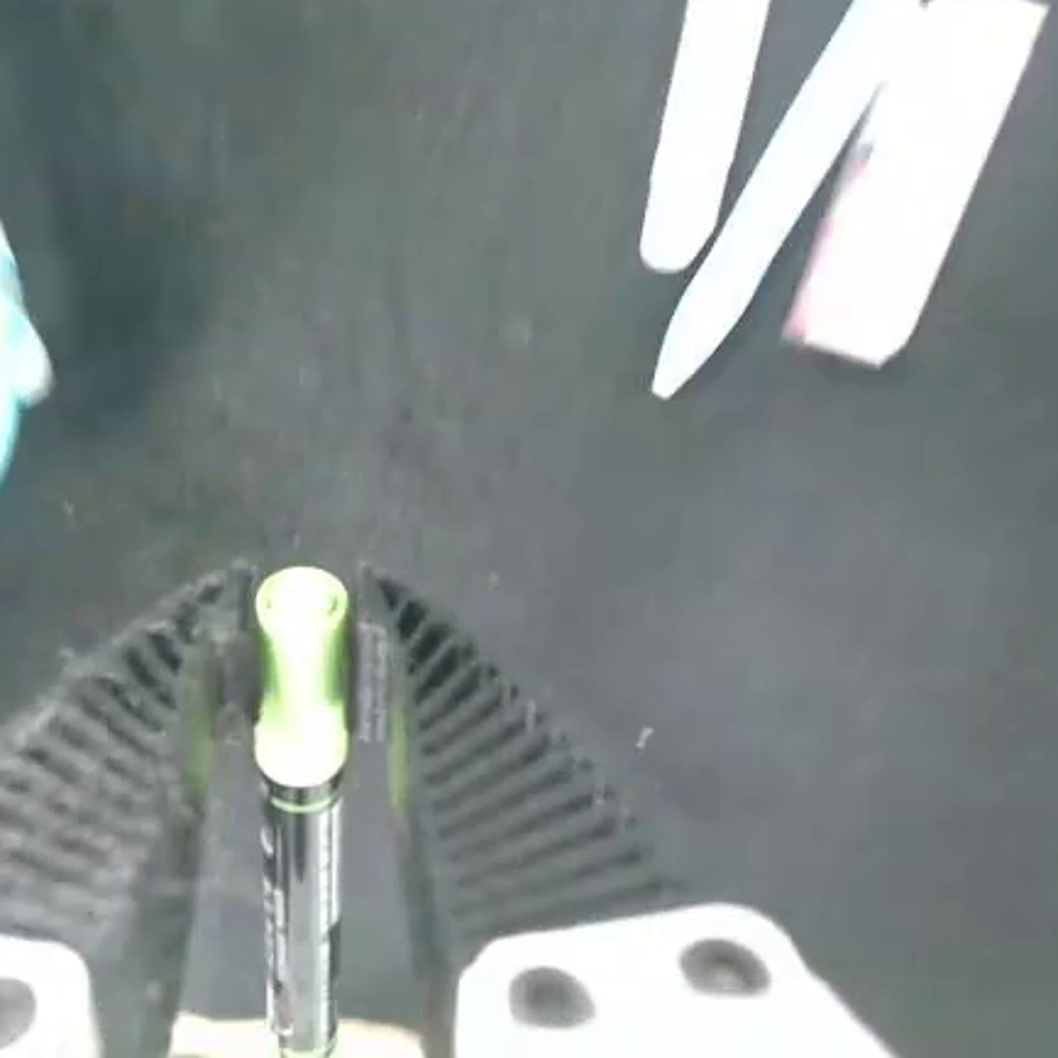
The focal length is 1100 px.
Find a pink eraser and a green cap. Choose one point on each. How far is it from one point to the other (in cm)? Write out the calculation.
Pink eraser: at (907, 179), depth ≈ 20.2 cm
Green cap: at (296, 668), depth ≈ 12.4 cm
Gap across the image ≈ 12.9 cm
Depth gap = 20.2 - 12.4 = 7.8 cm
Distance = sqrt(gap across the image^2 + depth gap^2) = sqrt(12.9^2 + 7.8^2) = 15.1 cm
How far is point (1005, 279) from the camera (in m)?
0.210
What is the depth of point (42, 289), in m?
0.212
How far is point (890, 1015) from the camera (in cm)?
25.0
